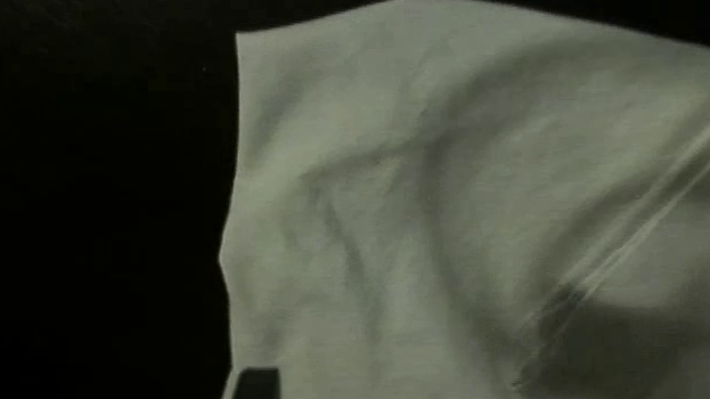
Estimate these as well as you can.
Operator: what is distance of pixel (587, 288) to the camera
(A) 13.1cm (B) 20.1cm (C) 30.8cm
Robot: C
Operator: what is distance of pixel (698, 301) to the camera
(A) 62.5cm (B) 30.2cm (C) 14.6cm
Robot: B
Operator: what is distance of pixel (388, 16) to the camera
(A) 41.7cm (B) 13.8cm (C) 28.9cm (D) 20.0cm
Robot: C
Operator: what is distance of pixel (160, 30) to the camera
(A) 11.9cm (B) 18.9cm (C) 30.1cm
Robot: C
